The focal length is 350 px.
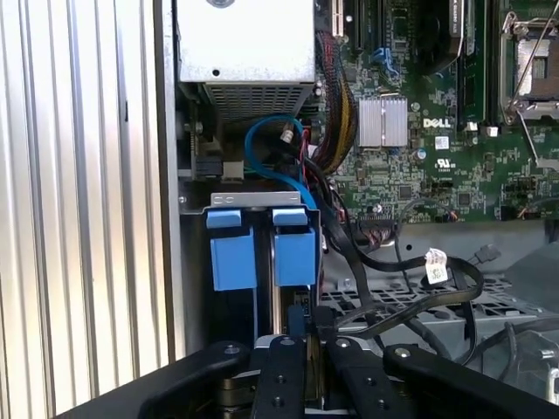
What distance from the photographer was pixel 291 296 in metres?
0.179

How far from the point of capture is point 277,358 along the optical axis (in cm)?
10.3

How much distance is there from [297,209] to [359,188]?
152 mm

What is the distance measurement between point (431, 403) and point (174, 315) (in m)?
0.112

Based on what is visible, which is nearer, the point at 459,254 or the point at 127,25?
the point at 127,25

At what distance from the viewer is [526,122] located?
0.320 metres

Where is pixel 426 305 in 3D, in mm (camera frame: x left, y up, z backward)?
(-75, -47, -177)

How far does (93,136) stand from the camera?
0.310 meters

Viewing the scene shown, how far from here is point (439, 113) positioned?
1.025 feet

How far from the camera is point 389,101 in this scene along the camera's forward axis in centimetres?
29.9

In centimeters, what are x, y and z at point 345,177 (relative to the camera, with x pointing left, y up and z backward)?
(-5.8, 3.2, -30.9)

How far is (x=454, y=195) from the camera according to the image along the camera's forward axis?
32.0cm

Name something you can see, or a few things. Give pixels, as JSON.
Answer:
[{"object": "blue cable", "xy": [248, 149]}]

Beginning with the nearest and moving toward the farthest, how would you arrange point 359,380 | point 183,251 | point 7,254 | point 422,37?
1. point 359,380
2. point 183,251
3. point 422,37
4. point 7,254

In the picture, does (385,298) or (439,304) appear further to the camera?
(385,298)

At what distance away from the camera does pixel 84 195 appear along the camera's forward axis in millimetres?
312

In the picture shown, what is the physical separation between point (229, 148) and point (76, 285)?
20.3cm

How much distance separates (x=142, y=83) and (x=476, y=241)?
0.350 meters
